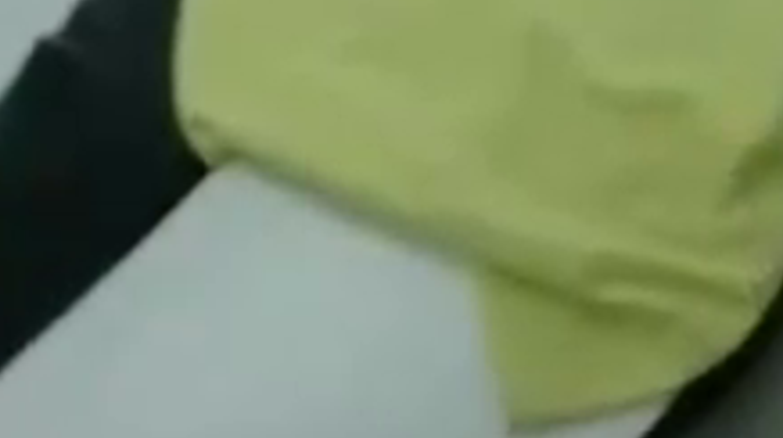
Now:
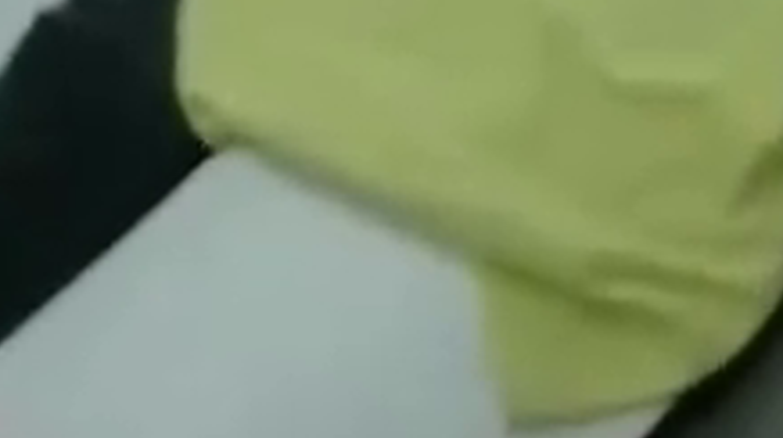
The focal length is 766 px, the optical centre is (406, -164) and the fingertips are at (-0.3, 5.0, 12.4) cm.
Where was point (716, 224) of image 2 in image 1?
[707, 224]
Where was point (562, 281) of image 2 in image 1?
[559, 285]
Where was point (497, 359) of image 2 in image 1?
[496, 363]
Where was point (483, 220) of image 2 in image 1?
[478, 228]
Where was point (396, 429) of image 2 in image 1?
[400, 433]
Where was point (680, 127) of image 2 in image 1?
[667, 130]
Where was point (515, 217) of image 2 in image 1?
[510, 223]
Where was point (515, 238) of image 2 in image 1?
[511, 244]
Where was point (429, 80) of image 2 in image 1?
[420, 93]
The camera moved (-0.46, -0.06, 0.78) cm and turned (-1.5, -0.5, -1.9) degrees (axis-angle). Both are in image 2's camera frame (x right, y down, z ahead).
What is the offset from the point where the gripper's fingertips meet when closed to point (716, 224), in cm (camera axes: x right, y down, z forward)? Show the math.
Same point in image 1: (707, 224)
Lens distortion: too large to triangulate
Estimated depth ≈ 26.9 cm
Right of the camera ≈ 12.9 cm
Down from the camera ≈ 16.1 cm
Offset = (right, down, depth) − fingertips = (12.9, 16.1, 26.9) − (-0.3, 5.0, 12.4) = (13.2, 11.1, 14.5) cm
Between the fingers? no
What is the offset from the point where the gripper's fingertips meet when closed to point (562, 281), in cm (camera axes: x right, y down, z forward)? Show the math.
Same point in image 1: (559, 285)
Lens distortion: too large to triangulate
Estimated depth ≈ 25.8 cm
Right of the camera ≈ 6.1 cm
Down from the camera ≈ 17.4 cm
Offset = (right, down, depth) − fingertips = (6.1, 17.4, 25.8) − (-0.3, 5.0, 12.4) = (6.4, 12.4, 13.4) cm
Between the fingers? no
